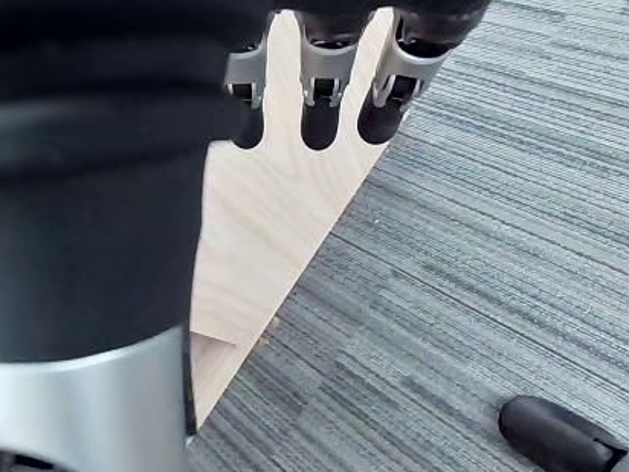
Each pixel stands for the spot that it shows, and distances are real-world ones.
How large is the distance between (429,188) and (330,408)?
33.9 cm

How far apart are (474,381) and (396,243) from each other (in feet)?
0.67

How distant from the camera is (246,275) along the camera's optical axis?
22.43 inches

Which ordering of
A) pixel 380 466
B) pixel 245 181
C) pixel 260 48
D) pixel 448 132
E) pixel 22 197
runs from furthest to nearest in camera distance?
pixel 448 132 > pixel 380 466 > pixel 245 181 > pixel 260 48 > pixel 22 197

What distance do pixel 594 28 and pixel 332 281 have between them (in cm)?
50.3

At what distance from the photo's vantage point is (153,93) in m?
0.04

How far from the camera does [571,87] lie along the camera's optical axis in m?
0.68

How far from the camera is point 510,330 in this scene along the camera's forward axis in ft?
1.94

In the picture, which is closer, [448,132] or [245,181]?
[245,181]

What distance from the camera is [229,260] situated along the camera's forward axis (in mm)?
521

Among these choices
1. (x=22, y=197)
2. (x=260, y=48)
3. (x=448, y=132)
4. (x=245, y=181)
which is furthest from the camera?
(x=448, y=132)

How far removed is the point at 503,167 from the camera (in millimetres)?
670

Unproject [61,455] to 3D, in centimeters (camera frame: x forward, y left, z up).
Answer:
(4.9, 2.9, -2.6)

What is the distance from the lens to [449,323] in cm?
61.6

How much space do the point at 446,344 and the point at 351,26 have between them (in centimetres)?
53.4

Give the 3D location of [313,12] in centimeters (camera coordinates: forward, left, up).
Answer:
(8.4, 0.0, 4.0)

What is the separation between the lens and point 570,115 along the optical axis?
0.67m

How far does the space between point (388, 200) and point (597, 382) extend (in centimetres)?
33.3

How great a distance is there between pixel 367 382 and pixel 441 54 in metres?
0.54

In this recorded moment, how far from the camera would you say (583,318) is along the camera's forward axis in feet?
1.89

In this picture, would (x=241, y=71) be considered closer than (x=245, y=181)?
Yes

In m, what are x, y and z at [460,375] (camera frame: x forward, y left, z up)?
(0.590, -0.177, -0.172)
